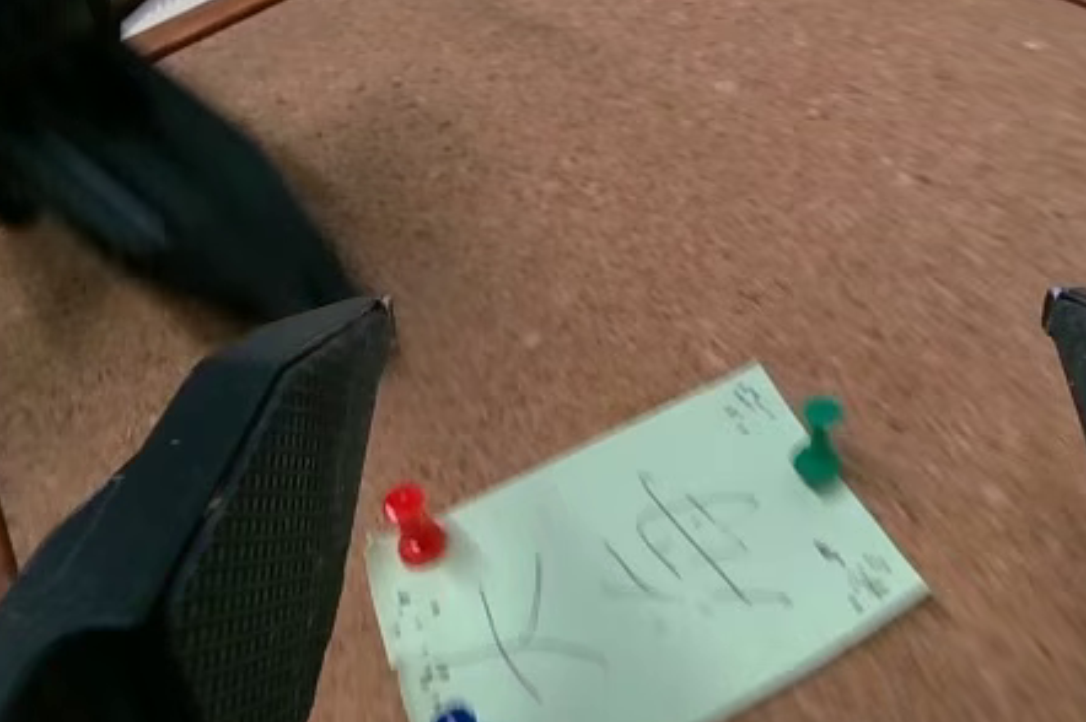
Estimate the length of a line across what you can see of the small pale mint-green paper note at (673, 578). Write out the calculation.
True size ≈ 7.4 cm
Endpoints: (406, 703), (852, 496)
Apparent size = √((852 - 406)² + (703 - 496)²) = 492 px
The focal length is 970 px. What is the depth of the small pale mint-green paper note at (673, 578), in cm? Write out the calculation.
Distance = focal length × true size / apparent size = 970 × 7.4 / 492 = 14.6 cm
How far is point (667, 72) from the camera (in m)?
0.243
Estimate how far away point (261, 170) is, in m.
0.177
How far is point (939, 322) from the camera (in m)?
0.175
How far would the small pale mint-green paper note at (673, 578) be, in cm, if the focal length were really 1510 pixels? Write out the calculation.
Distance = focal length × true size / apparent size = 1510 × 7.4 / 492 = 22.7 cm
